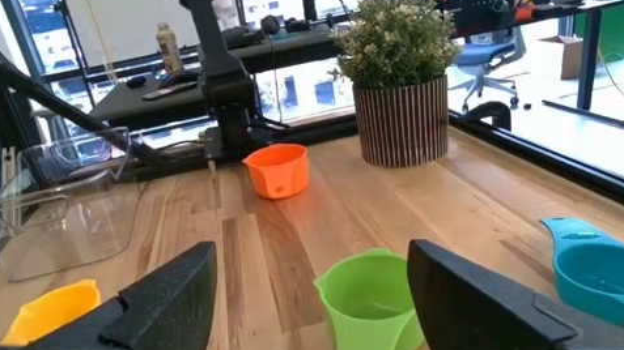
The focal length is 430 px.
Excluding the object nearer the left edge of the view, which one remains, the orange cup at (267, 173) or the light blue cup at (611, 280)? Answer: The light blue cup.
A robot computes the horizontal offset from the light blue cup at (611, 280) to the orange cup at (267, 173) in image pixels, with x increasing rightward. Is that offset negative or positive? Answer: Negative.
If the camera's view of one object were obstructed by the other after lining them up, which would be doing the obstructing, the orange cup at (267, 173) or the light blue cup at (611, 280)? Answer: The light blue cup.
